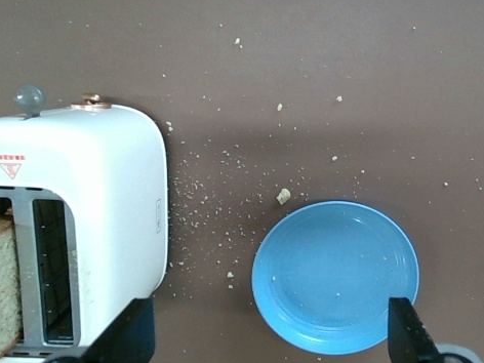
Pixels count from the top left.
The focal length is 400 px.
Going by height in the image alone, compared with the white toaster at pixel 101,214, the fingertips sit lower.
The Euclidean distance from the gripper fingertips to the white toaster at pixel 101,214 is 0.213 m.
